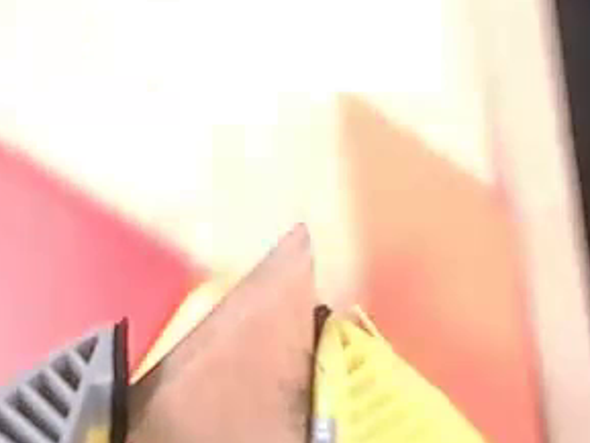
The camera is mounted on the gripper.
What's the depth of the square wooden tray at column 535, row 141 in this frame in inches? Round it. Leave out the unit. 6
Where along the depth axis is pixel column 409, row 117, counting from the camera in inches? Round it. Leave out the unit. 6
depth of pixel column 488, row 409
Answer in inches. Round it. Leave out the unit. 6
camera to pixel column 382, row 139 distance pls
Answer in inches. Round it. Leave out the unit. 6
Are the camera and pixel column 125, row 160 separated by more than 2in? Return a boolean. True
